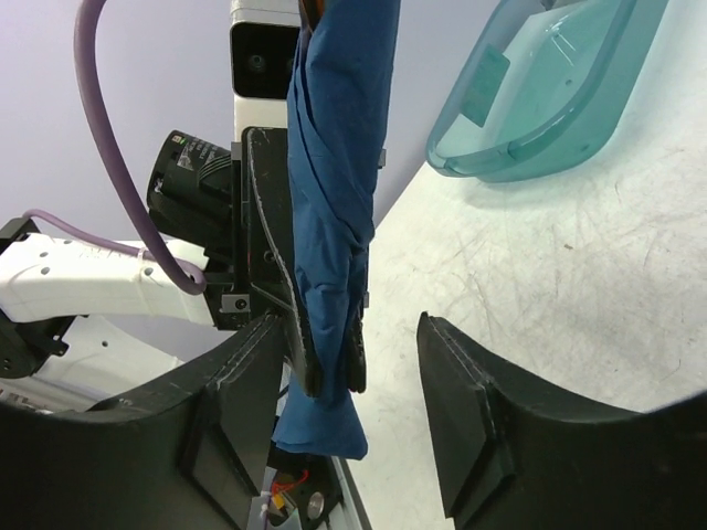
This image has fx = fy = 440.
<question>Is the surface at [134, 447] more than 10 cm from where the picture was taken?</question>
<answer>Nope.</answer>
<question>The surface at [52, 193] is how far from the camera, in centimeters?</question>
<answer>Close to 65.0 cm.</answer>
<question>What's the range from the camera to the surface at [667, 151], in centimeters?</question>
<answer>That's 39.5 cm.</answer>
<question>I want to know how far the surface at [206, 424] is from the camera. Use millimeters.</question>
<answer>Its depth is about 74 mm.</answer>
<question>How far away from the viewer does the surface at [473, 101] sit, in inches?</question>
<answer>Close to 24.7 in.</answer>
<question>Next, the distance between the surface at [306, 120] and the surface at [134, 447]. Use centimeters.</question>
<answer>The distance is about 9.4 cm.</answer>
